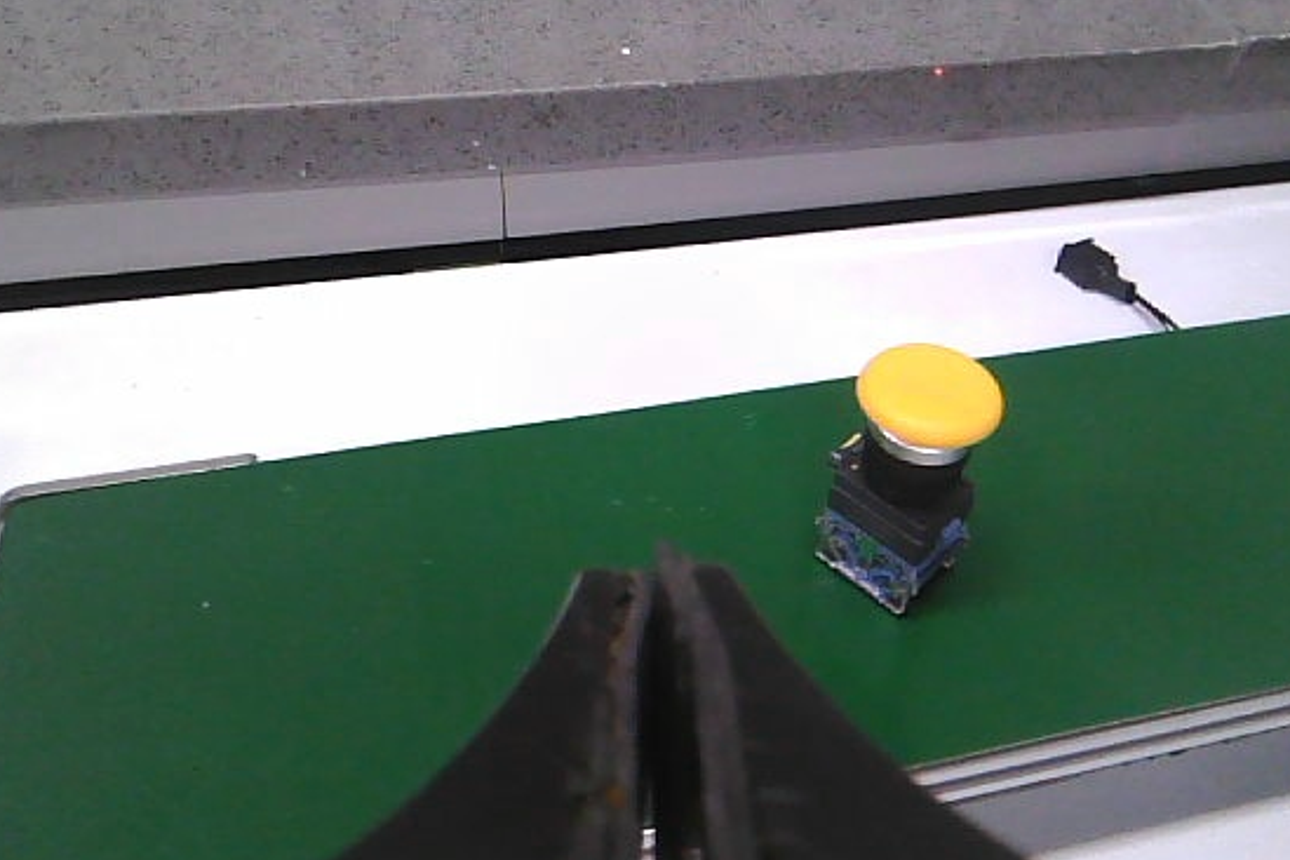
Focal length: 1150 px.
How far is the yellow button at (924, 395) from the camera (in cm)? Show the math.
Real span ≈ 3.8 cm
Opposite edges: (858, 395), (1002, 395)
Span in pixels = 1002 − 858 = 144 px
Distance = focal length × real span ÷ span in pixels = 1150 × 3.8 ÷ 144 = 30.3 cm
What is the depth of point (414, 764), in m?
0.302
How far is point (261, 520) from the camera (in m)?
0.361
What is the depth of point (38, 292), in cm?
54.1
